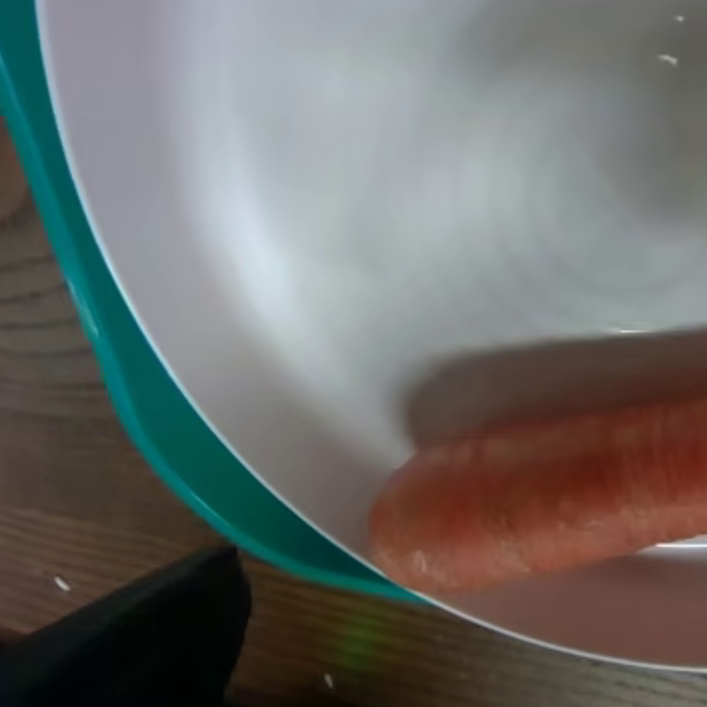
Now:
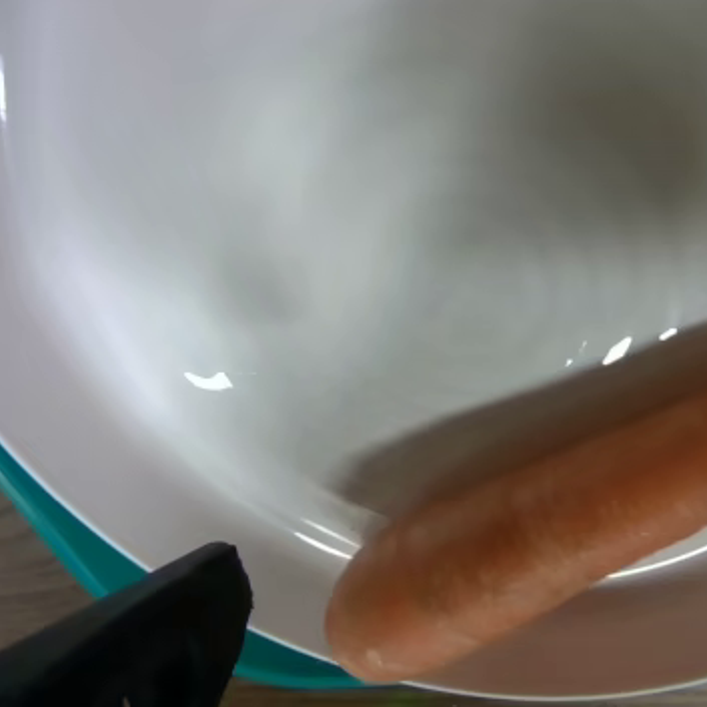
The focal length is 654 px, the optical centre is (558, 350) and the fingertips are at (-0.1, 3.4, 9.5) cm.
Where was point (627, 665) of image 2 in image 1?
[656, 636]
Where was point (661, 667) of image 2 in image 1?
[686, 648]
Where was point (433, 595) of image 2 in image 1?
[504, 512]
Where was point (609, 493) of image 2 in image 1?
out of view
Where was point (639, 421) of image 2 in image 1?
out of view
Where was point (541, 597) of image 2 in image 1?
[614, 542]
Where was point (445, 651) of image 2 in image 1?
[493, 573]
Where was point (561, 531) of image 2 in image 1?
[659, 480]
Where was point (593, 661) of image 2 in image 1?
[621, 624]
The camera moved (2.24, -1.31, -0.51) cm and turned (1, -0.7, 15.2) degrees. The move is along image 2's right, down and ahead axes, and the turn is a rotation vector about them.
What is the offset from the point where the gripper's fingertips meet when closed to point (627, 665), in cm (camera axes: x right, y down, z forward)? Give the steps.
In image 1: (656, 636)
Lens distortion: small
With the camera's turn undone = (656, 636) rotated by (-1, 0.7, -15.2) degrees = (739, 613)
Parallax in x = 739 - 627 = 112 px
Pixels from centre = 739 - 558 = 181 px
Depth = (focal length * move right - pixels from centre * move ahead) / parallax = (654 * 2.24 - 181 * (-0.51)) / 112 = (1464.96 - (-92.31)) / 112 = 1557.27 / 112 = 13.9 cm
Right of the camera = (x - centre x) * depth / focal length = (627 - 558) * 13.9 / 654 = 1.5 cm
Down from the camera = (y - centre y) * depth / focal length = (665 - 350) * 13.9 / 654 = 6.7 cm
Offset = (right, down, depth) - fingertips = (1.5, 6.7, 13.9) - (-0.1, 3.4, 9.5) = (1.6, 3.3, 4.4) cm
Would the fingertips close on that exact spot? no
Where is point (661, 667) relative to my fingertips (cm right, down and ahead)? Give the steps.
In image 1: (686, 648)
Lens distortion: small
With the camera's turn undone = (686, 648) rotated by (-1, 0.7, -15.2) degrees = (771, 617)
Parallax in x = 771 - 661 = 110 px
Pixels from centre = 771 - 558 = 213 px
Depth = (focal length * move right - pixels from centre * move ahead) / parallax = (654 * 2.24 - 213 * (-0.51)) / 110 = (1464.96 - (-108.63)) / 110 = 1573.59 / 110 = 14.3 cm
Right of the camera = (x - centre x) * depth / focal length = (661 - 558) * 14.3 / 654 = 2.3 cm
Down from the camera = (y - centre y) * depth / focal length = (667 - 350) * 14.3 / 654 = 6.9 cm
Offset = (right, down, depth) - fingertips = (2.3, 6.9, 14.3) - (-0.1, 3.4, 9.5) = (2.4, 3.5, 4.8) cm
Would the fingertips close on that exact spot? no
